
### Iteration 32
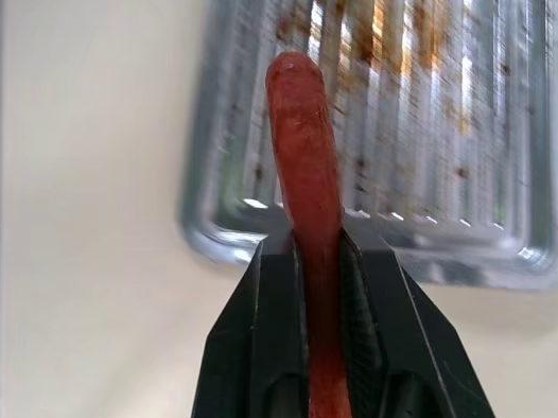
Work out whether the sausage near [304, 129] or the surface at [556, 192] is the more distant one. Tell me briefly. the surface at [556, 192]

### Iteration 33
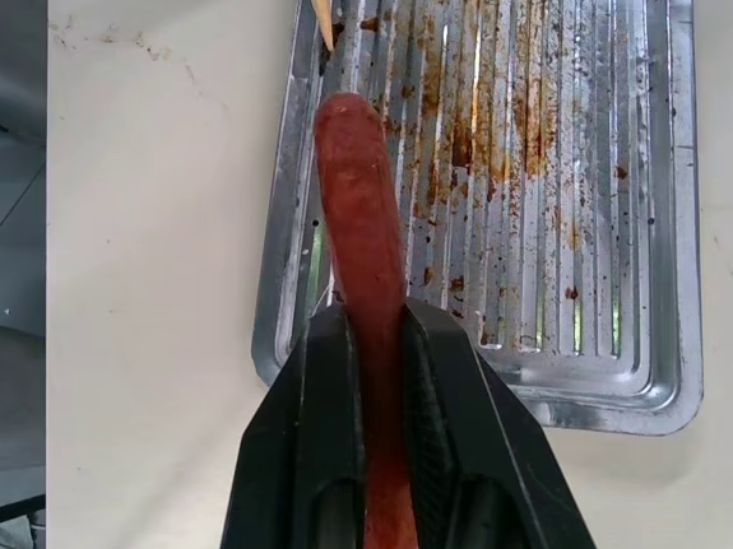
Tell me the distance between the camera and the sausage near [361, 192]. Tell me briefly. Its depth is about 0.088 meters.
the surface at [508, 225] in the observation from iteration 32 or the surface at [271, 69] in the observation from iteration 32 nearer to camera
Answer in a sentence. The surface at [271, 69] in the observation from iteration 32 sits closer.
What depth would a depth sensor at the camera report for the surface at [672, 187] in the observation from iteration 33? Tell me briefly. Looks like 0.178 meters.
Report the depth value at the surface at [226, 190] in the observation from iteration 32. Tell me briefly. I'd say 0.176 meters.
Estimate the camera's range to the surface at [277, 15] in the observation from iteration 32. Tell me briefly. About 0.182 meters.
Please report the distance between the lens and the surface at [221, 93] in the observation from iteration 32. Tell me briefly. 0.174 meters or so.
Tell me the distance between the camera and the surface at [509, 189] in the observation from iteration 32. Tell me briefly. I'd say 0.161 meters.
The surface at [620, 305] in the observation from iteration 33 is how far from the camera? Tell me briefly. Roughly 0.174 meters from the viewpoint.
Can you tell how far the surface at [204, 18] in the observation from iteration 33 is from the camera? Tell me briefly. Its depth is about 0.186 meters.
